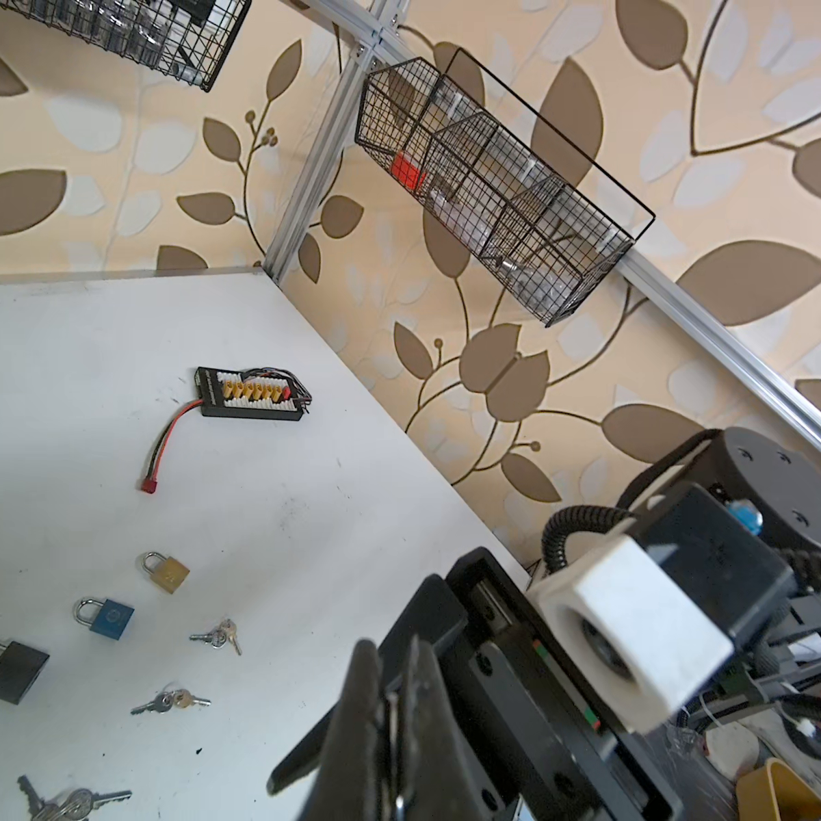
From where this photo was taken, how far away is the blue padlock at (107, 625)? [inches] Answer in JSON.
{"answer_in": 15.0}
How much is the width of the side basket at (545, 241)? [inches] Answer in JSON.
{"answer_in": 7.9}
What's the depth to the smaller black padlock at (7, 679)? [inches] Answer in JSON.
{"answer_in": 12.9}
